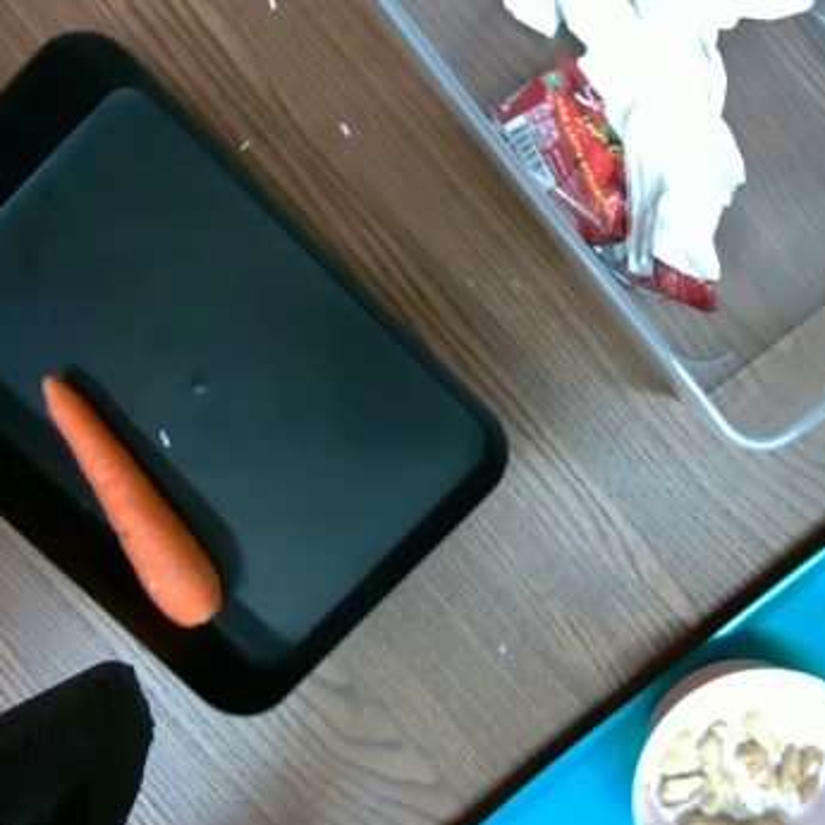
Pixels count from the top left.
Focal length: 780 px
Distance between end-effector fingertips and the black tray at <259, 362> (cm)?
approximately 31.7 centimeters
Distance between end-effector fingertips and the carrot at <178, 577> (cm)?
approximately 31.4 centimeters
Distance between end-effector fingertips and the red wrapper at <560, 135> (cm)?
approximately 30.5 centimeters
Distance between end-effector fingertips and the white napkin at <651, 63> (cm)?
approximately 32.7 centimeters
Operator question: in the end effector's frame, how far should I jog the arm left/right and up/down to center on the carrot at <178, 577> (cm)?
left by 16.0 centimeters, down by 14.9 centimeters
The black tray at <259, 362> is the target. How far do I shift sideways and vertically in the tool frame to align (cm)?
left by 12.7 centimeters, down by 6.3 centimeters
